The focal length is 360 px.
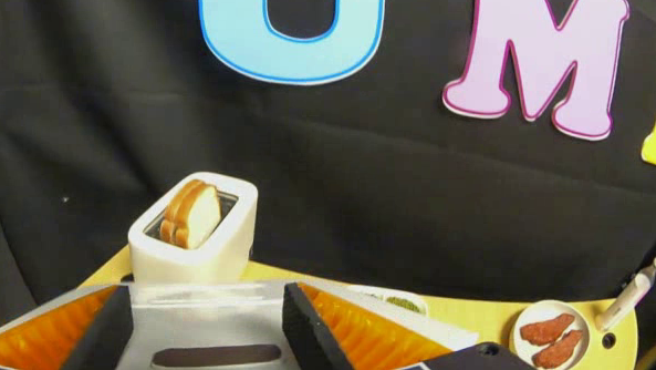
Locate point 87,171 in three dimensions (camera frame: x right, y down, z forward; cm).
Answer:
(-46.9, -2.2, 58.2)

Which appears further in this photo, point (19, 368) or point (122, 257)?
point (122, 257)

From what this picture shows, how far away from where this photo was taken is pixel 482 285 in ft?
2.22

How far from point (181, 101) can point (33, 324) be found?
491 millimetres

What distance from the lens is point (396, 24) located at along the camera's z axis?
0.45 meters

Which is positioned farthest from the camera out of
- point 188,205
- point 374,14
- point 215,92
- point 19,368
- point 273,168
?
point 273,168

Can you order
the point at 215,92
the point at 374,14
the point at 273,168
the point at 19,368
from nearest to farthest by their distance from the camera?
the point at 19,368
the point at 374,14
the point at 215,92
the point at 273,168

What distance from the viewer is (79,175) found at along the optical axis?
23.07 inches

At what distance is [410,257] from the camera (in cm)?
64.9

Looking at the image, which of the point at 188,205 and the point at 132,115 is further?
the point at 132,115

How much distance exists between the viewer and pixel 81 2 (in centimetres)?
40.6

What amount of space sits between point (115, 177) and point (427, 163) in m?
0.57

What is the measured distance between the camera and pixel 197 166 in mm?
568

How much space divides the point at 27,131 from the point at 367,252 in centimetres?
73.8

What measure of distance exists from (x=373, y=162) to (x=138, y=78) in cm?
40.9

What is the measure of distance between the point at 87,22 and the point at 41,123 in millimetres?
269

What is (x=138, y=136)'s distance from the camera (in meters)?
0.54

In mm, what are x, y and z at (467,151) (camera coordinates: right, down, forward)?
(230, -52, 541)

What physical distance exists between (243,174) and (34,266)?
2.122ft

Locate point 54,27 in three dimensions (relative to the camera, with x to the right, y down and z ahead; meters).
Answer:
(-0.460, -0.317, 0.423)

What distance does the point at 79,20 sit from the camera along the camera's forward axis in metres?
0.42

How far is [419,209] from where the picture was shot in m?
0.59

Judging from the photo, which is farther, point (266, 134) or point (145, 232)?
point (266, 134)
